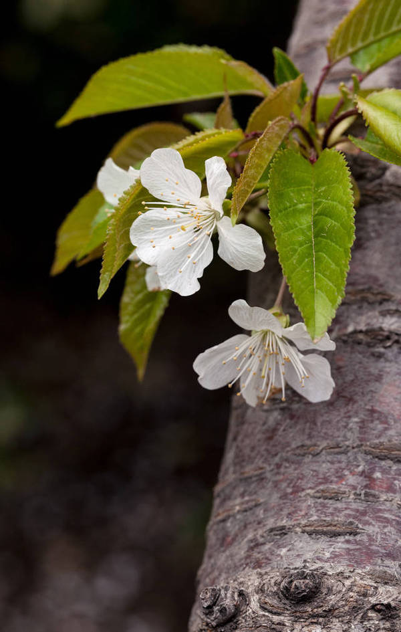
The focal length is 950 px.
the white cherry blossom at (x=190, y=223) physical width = 2.7 centimetres
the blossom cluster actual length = 6.5 centimetres
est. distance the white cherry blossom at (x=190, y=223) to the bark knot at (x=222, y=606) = 8.4 centimetres
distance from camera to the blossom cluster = 20.9 centimetres
